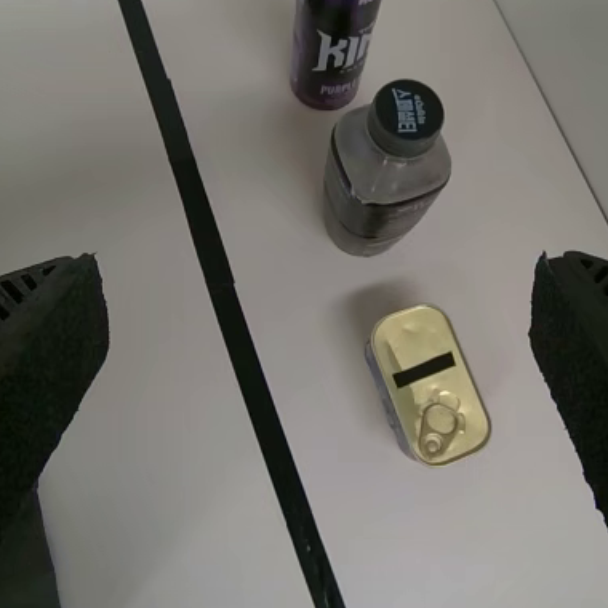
(1) Check whether the width of the SPAM tin is under 2 cm.
Solution: no
(2) Please tell me how long the SPAM tin is. Answer in centimetres. No need to be exact. Just the number.
Solution: 10
(3) Which has the larger distance to the camera, the can or the bottle?
Solution: can
